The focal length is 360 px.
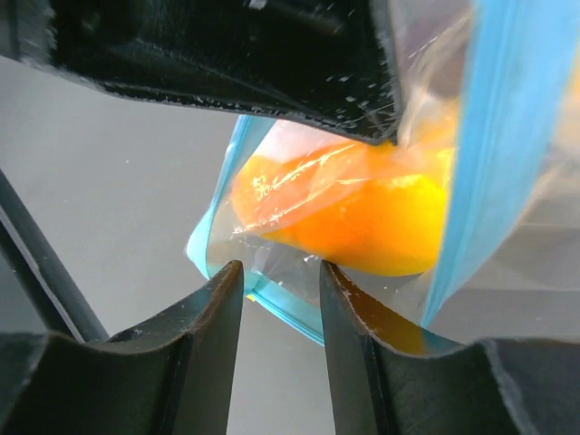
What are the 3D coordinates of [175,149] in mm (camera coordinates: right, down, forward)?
(-75, -46, 231)

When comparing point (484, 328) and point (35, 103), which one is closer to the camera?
point (484, 328)

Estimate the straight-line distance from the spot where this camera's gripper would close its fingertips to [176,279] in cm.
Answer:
10.7

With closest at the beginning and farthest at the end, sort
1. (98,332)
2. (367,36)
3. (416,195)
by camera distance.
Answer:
(367,36), (416,195), (98,332)

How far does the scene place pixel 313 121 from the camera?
89mm

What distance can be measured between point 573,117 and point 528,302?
89 mm

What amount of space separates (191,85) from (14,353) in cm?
5.6

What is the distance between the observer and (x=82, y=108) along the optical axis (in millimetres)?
258

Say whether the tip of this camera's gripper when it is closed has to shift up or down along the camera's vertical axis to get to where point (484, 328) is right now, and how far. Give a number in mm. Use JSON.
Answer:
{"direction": "down", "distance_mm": 33}

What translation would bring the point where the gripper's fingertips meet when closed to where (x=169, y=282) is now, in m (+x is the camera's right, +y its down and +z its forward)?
(-0.074, 0.020, 0.080)

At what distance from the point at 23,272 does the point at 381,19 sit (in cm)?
31.4

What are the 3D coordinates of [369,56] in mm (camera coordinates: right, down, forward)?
(17, -34, 74)

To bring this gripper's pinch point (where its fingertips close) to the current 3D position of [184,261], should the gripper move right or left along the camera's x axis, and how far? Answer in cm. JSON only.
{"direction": "left", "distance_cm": 6.4}

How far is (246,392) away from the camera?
0.690 ft

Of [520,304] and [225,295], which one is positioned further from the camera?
[520,304]

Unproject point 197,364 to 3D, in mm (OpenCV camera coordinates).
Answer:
(-18, 28, 69)

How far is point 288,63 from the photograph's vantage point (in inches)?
2.92

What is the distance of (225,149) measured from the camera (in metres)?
0.220

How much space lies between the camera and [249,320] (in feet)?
0.693

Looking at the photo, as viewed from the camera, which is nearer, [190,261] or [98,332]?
[190,261]

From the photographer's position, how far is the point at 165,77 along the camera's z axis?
69 millimetres

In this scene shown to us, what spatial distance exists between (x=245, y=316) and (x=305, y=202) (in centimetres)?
10.3

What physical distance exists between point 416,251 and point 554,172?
0.093 metres

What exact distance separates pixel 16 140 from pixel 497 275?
34.8 cm

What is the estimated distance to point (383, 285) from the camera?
0.603 feet

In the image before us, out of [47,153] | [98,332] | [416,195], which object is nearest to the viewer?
[416,195]

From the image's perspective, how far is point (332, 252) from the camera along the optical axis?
0.140m
